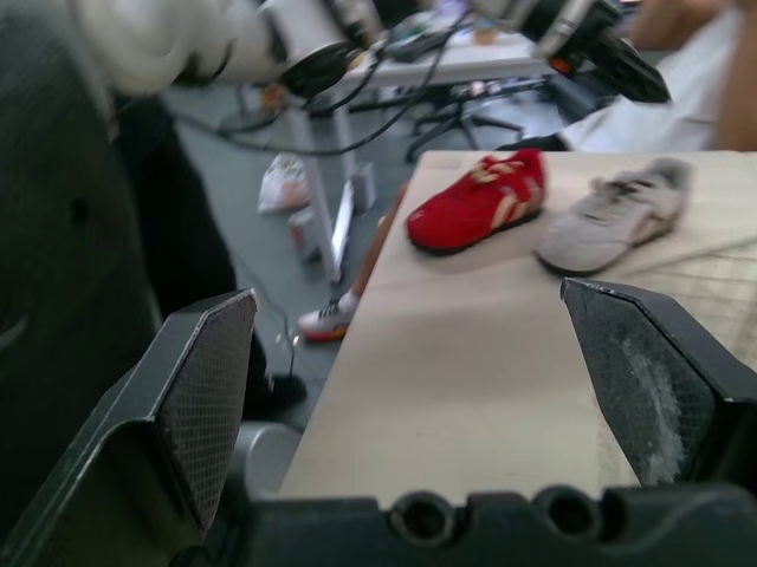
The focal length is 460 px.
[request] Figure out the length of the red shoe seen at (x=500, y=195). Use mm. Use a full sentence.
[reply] The overall length of the red shoe seen at (x=500, y=195) works out to 152mm.
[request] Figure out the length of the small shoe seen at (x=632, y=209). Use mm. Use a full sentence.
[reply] The overall length of the small shoe seen at (x=632, y=209) works out to 157mm.
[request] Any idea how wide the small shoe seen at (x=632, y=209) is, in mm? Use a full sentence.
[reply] The width across the small shoe seen at (x=632, y=209) works out to 70mm.
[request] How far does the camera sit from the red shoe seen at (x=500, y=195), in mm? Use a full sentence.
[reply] The red shoe seen at (x=500, y=195) lies at roughly 453mm from the camera.
